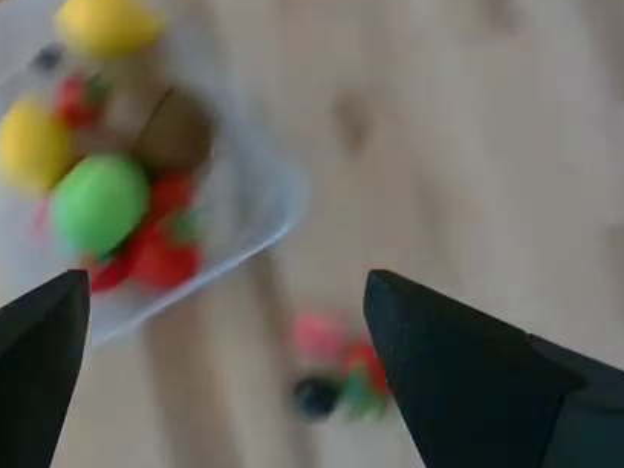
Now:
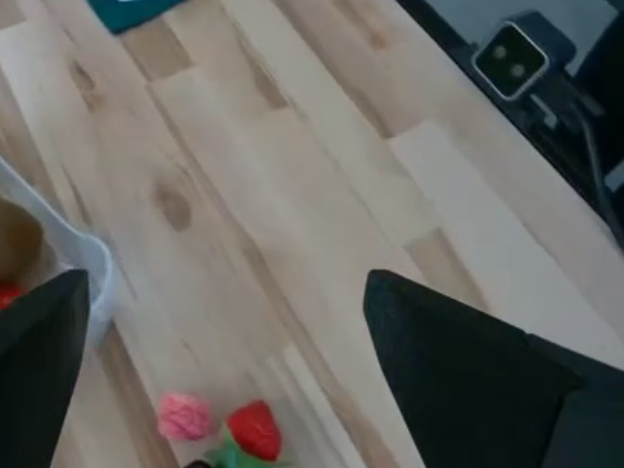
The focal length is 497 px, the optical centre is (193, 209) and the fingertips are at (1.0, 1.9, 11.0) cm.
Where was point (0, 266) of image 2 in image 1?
[176, 158]
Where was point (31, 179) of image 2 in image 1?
[217, 60]
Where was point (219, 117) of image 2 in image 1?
[430, 25]
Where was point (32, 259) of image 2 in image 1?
[206, 154]
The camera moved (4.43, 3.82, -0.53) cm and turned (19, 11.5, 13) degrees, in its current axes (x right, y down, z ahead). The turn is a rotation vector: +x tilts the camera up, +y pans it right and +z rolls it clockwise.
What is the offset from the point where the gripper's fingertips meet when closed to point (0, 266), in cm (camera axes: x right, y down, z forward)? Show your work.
In image 1: (176, 158)
Lens distortion: small
Without the rotation = (176, 158) rotated by (-19, -11.5, -13) degrees = (80, 343)
Shift in x = 80 - 0 = 80 px
Pixels from centre = 80 - 193 = -113 px
Depth = (focal length * move right - pixels from centre * move ahead) / shift = (497 * 4.43 - (-113) * (-0.53)) / 80 = (2201.71 - 59.89) / 80 = 2141.82 / 80 = 26.8 cm
Right of the camera = (x - centre x) * depth / focal length = (0 - 193) * 26.8 / 497 = -10.4 cm
Down from the camera = (y - centre y) * depth / focal length = (266 - 209) * 26.8 / 497 = 3.1 cm
From the fingertips = (right, down, depth) - fingertips = (-10.4, 3.1, 26.8) - (1.0, 1.9, 11.0) = (-11.4, 1.2, 15.8) cm
Would closing now pinch that exact spot? no
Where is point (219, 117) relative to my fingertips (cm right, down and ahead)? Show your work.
In image 1: (430, 25)
Lens distortion: small
Without the rotation = (430, 25) rotated by (-19, -11.5, -13) degrees = (282, 171)
Shift in x = 282 - 219 = 63 px
Pixels from centre = 282 - 193 = 89 px
Depth = (focal length * move right - pixels from centre * move ahead) / shift = (497 * 4.43 - 89 * (-0.53)) / 63 = (2201.71 - (-47.17)) / 63 = 2248.88 / 63 = 35.7 cm
Right of the camera = (x - centre x) * depth / focal length = (219 - 193) * 35.7 / 497 = 1.9 cm
Down from the camera = (y - centre y) * depth / focal length = (117 - 209) * 35.7 / 497 = -6.6 cm
From the fingertips = (right, down, depth) - fingertips = (1.9, -6.6, 35.7) - (1.0, 1.9, 11.0) = (0.9, -8.5, 24.7) cm
Would closing now pinch that exact spot? no
